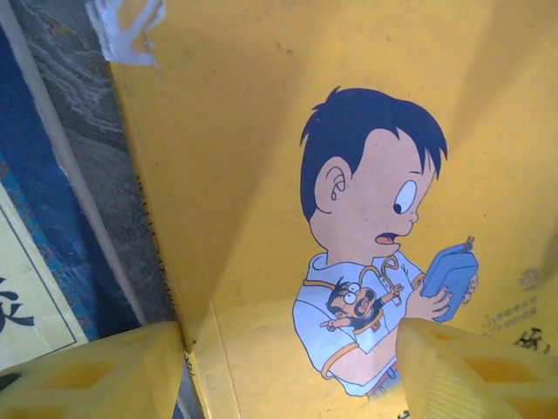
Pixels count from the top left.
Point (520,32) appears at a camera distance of 10.5 cm.
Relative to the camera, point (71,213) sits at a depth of 8.6 cm.
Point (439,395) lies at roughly 6.8 cm from the camera.
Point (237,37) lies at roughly 7.8 cm from the camera.
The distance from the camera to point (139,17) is 7.3 cm.
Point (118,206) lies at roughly 9.0 cm from the camera.
